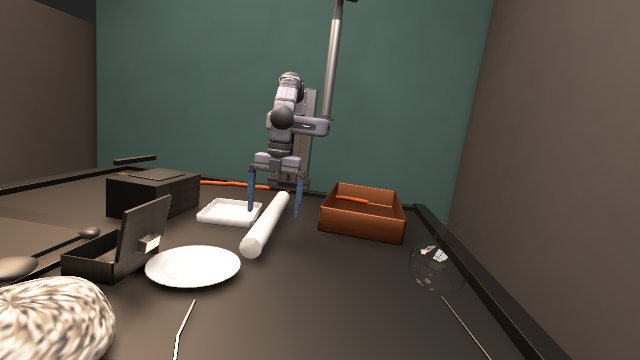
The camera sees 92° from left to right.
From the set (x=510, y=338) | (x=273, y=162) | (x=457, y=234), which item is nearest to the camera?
(x=510, y=338)

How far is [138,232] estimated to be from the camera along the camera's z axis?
1.879 ft

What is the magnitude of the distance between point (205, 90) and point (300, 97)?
4.328 feet

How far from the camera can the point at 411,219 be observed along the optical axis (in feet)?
4.00

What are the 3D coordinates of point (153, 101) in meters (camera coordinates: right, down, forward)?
(-1.312, -0.619, 2.458)

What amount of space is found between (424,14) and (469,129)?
2.839ft

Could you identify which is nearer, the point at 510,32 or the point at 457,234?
the point at 510,32

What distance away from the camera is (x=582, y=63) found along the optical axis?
120.6 centimetres

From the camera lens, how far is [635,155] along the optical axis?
0.93 metres

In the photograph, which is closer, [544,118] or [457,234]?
[544,118]

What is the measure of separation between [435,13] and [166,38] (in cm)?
197.8

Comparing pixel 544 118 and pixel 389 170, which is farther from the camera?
pixel 389 170

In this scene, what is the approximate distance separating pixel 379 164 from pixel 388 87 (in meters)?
0.57

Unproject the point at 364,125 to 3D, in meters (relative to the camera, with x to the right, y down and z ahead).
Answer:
(0.335, -0.410, 2.345)

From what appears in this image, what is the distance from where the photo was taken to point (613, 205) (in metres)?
0.98

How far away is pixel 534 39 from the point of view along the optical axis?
156.2 cm

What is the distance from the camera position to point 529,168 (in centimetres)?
145.1

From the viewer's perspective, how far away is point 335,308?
569mm

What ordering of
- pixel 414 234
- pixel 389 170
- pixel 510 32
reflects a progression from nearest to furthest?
1. pixel 414 234
2. pixel 510 32
3. pixel 389 170

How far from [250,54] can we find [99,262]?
209.4cm

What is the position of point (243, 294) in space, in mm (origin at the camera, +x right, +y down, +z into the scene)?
(-141, 211, 576)

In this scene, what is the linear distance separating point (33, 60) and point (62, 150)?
2.102 ft

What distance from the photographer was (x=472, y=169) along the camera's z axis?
6.837 feet
